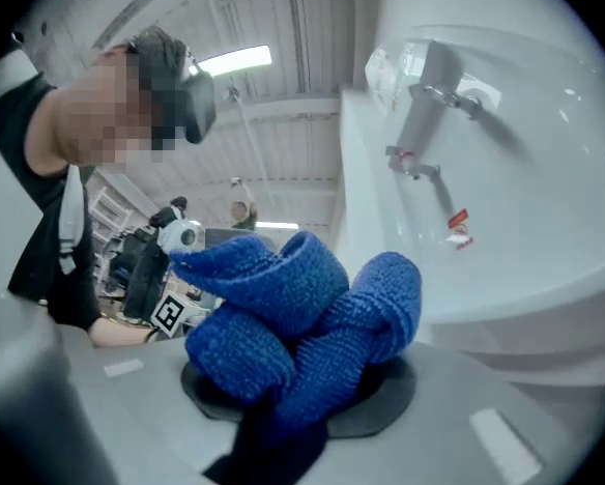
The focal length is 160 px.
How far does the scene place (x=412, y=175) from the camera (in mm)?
202

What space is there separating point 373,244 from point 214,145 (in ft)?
10.480

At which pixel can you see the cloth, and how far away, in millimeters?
(304, 316), 56 millimeters

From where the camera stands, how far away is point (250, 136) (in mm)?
2084

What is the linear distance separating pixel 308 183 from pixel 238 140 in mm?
1524

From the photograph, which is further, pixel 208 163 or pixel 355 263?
pixel 208 163

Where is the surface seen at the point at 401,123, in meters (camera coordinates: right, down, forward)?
(0.175, -0.209, 0.212)

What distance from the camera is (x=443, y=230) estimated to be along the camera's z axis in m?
0.166

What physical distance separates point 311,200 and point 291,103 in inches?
85.06

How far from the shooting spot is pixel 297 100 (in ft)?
4.819

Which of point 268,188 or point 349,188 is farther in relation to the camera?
point 268,188

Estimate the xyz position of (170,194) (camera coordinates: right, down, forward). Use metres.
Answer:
(-3.565, -1.316, 3.400)

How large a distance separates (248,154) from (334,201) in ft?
6.686

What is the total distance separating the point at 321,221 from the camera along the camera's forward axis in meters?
4.215

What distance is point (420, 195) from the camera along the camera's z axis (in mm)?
226

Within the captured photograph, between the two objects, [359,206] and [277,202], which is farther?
[277,202]

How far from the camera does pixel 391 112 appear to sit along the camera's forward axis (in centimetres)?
24.1

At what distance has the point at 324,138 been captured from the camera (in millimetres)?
2224
